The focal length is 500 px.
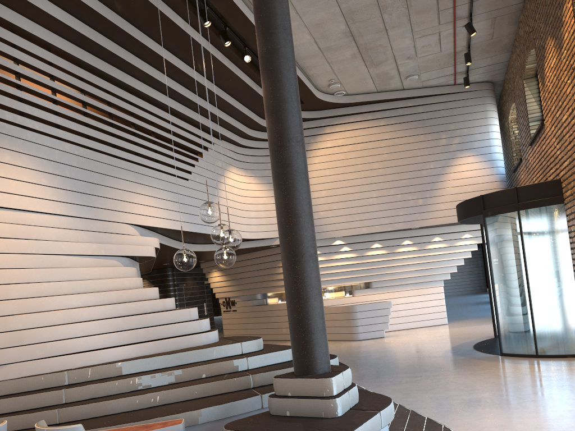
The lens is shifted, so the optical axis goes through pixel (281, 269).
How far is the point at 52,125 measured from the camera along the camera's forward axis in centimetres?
679

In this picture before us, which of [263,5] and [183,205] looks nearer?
[263,5]

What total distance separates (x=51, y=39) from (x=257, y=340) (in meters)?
4.98

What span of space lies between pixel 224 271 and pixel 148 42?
9.12 m

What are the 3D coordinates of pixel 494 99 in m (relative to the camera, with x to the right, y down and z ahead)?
(5.41, -4.32, 12.57)

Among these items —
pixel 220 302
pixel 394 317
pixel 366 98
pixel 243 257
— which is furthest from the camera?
pixel 220 302

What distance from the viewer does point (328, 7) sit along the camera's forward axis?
27.1 feet

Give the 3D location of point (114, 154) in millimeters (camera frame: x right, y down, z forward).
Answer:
(-2645, -1823, 7845)

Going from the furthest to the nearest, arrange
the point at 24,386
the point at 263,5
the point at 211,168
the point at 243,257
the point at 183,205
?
1. the point at 243,257
2. the point at 211,168
3. the point at 183,205
4. the point at 24,386
5. the point at 263,5

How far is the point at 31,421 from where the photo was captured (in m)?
5.34

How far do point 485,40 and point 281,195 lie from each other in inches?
305

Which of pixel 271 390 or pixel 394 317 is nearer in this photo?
pixel 271 390

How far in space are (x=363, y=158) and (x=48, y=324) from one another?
9090mm

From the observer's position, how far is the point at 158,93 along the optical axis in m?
9.05

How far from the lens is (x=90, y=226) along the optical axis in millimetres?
7128

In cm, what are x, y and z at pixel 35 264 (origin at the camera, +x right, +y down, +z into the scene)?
(-303, -6, 610)

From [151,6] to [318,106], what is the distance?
596 centimetres

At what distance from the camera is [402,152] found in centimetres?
1262

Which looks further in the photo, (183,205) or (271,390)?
(183,205)

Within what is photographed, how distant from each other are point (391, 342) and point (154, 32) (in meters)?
8.08

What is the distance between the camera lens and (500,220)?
8.26m

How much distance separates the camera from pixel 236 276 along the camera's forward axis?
15.8 meters

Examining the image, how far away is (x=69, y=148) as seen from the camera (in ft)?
22.6
